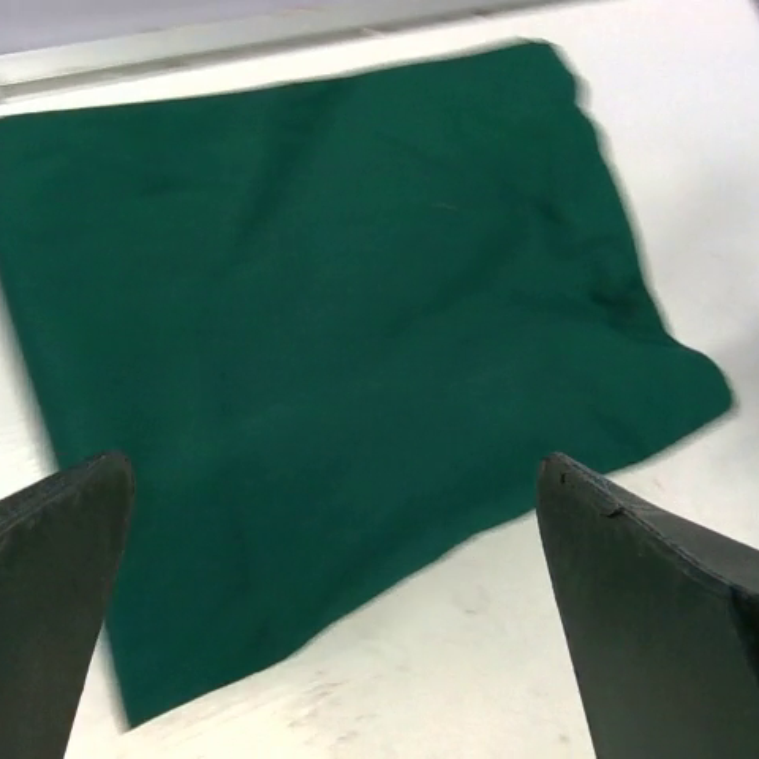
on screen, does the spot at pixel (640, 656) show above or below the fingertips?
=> below
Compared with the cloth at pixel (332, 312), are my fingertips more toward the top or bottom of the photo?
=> bottom
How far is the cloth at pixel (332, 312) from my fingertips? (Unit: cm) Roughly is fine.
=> 25
